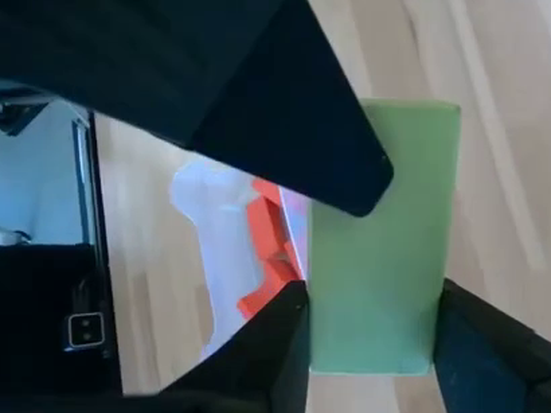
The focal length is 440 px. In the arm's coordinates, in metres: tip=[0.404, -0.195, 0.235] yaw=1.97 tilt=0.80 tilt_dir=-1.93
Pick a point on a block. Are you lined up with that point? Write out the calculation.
Block: pixel (387, 232)
Where the gripper would land if it went straight down: (373, 304)
Gap right in the image ≈ 0.012 m
Gap up in the image ≈ 0.016 m
Image right, in the arm's axes = (cos(yaw), sin(yaw)) = (cos(1.97), sin(1.97)) = (-0.389, 0.921)
Image up, in the arm's axes = (-sin(yaw), cos(yaw)) = (-0.921, -0.389)
Move = gap right × image right + gap up × image up = 0.012 × (-0.389, 0.921) + 0.016 × (-0.921, -0.389) = (-0.019, 0.005) m
Target = tip + move = (0.404, -0.195) + (-0.019, 0.005) = (0.385, -0.190) m
Distance to move = √((-0.019)² + 0.005²) = 0.01965 m
Lined up (within 0.02 m)? 0.01965 < 0.02, so yes
